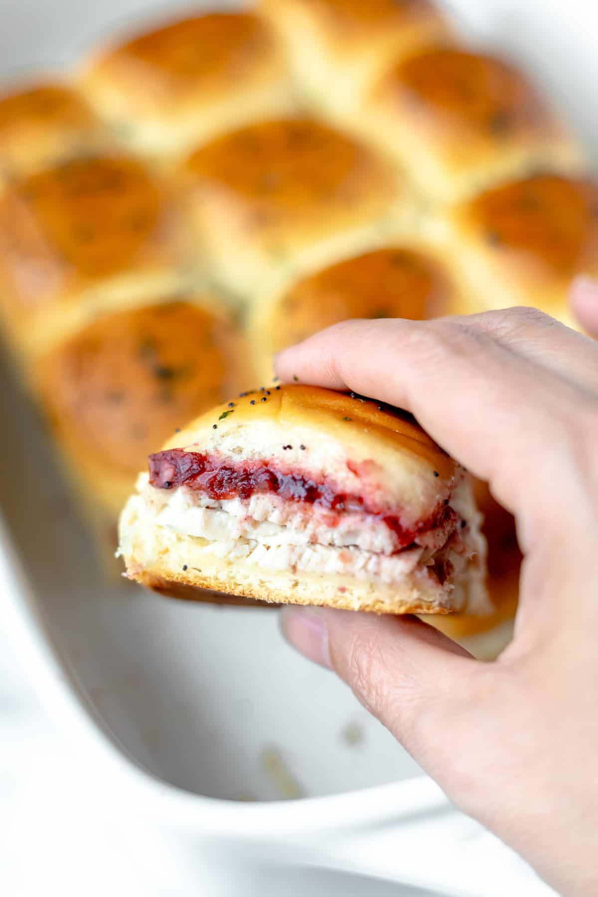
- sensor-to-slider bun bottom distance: 224 millimetres
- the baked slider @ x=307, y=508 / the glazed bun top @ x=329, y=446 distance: 11 millimetres
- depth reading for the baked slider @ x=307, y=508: 223 millimetres
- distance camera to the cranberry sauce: 225 millimetres
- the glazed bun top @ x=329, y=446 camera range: 222 millimetres
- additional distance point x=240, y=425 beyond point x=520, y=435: 37 millimetres
